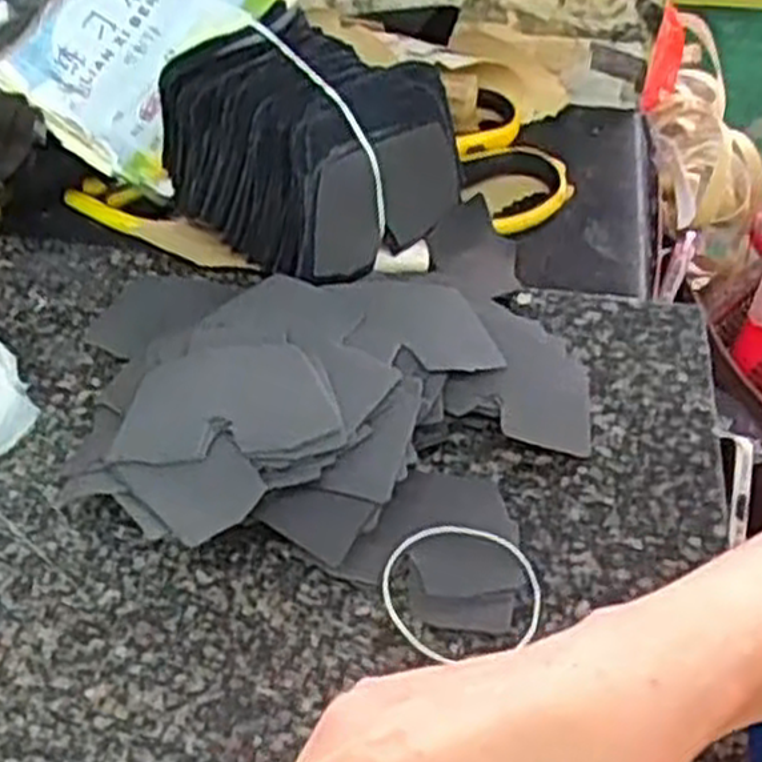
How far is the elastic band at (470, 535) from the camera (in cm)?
38.6
